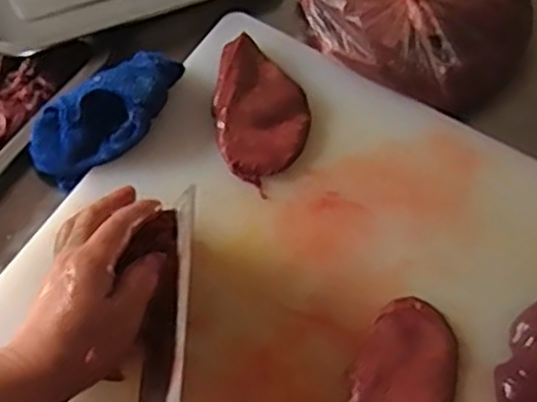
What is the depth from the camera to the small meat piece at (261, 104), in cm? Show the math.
Edges: (218, 65), (304, 149)
Physical size parallel to the image plane ≈ 9.8 cm
Size in pixels = √((304 - 218)² + (149 - 65)²) = 120 px
Focal length ≈ 740 px
Depth = focal length × physical size / size in pixels = 740 × 9.8 / 120 = 60.4 cm
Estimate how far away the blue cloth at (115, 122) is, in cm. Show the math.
Edges: (33, 166), (182, 64)
Physical size parallel to the image plane ≈ 14.6 cm
Size in pixels = √((182 - 33)² + (166 - 64)²) = 181 px
Depth = focal length × physical size / size in pixels = 740 × 14.6 / 181 = 59.7 cm
